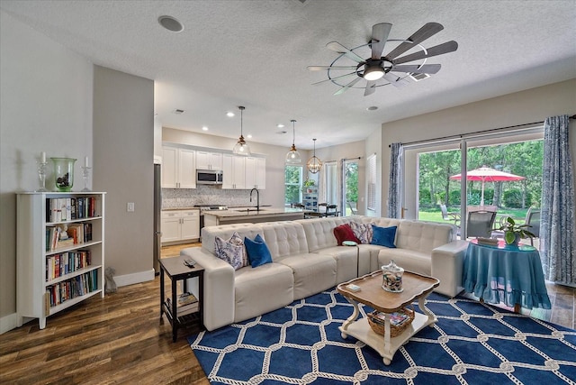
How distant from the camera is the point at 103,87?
3289 millimetres

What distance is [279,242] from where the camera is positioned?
343 centimetres

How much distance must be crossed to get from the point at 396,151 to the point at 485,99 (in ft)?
5.76

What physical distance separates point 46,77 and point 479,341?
5102 millimetres

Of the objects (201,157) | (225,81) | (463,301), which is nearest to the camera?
(463,301)

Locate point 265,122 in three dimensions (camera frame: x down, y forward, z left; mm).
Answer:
(-1651, 5770, 540)

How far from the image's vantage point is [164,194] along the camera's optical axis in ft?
21.0

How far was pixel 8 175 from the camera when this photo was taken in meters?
2.35

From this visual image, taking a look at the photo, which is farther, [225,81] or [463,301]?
[225,81]

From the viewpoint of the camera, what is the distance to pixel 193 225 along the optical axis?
6297mm

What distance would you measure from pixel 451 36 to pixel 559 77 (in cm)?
229

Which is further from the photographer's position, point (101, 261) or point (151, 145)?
point (151, 145)

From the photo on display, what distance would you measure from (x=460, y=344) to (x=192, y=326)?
2.48 metres

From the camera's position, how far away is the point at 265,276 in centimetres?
268

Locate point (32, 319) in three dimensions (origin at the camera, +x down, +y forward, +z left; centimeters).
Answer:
(131, 253, 263)

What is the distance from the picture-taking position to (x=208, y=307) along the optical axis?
229 cm

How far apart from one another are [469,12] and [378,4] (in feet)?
2.76

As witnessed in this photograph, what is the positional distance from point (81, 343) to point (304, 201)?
7.84 m

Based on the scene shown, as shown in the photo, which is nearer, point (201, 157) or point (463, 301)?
point (463, 301)

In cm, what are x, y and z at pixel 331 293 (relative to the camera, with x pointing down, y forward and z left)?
(132, 321, -57)

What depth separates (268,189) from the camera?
8.45m

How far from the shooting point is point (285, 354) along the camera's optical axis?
203cm

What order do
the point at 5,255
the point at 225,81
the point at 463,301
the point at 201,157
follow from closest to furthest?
the point at 5,255 < the point at 463,301 < the point at 225,81 < the point at 201,157
